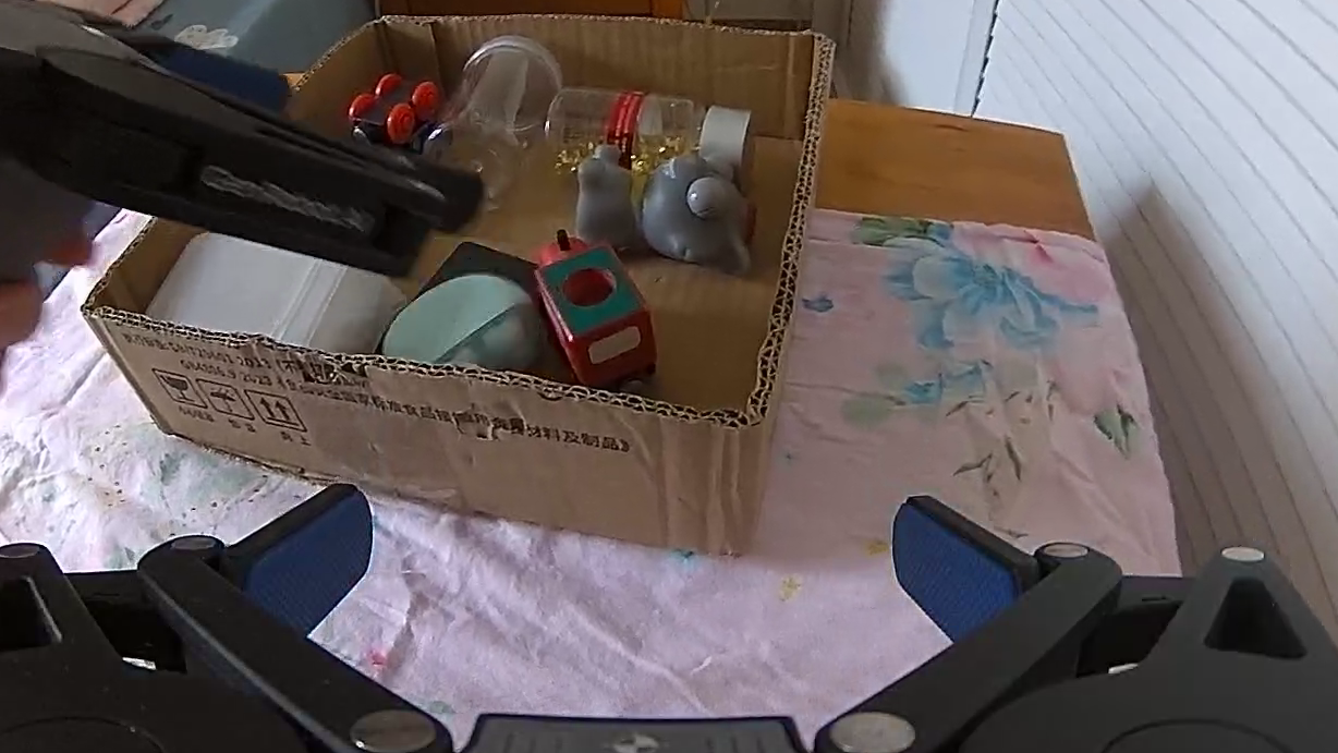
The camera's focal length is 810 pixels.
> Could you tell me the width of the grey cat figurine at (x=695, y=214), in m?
around 0.042 m
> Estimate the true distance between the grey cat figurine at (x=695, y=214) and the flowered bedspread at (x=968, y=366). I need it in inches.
around 5.0 in
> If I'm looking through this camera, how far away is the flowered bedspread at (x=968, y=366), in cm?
around 31.0 cm
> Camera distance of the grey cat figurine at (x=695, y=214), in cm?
around 31.3 cm
